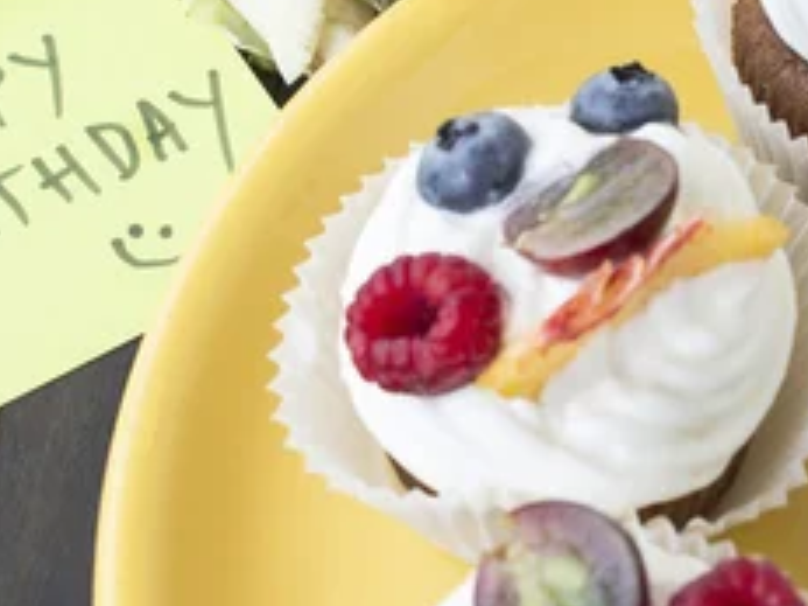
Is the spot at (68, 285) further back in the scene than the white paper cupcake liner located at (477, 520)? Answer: yes
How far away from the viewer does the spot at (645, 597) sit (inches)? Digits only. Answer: 15.5
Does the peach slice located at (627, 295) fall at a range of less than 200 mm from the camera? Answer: no
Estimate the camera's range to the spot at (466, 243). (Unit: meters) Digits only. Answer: 0.426
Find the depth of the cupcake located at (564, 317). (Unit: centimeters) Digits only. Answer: 41.3
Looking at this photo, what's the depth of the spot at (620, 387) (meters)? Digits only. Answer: 0.422
